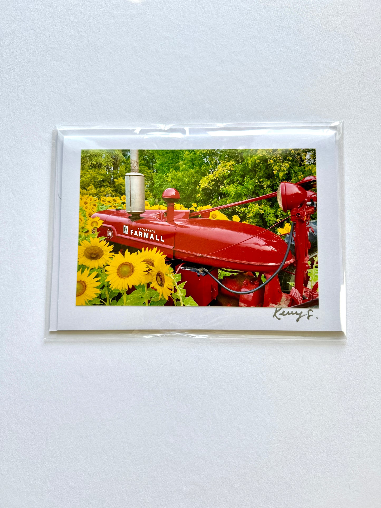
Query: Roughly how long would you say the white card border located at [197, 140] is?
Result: 178 mm
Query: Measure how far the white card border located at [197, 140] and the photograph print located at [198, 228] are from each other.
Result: 55 mm
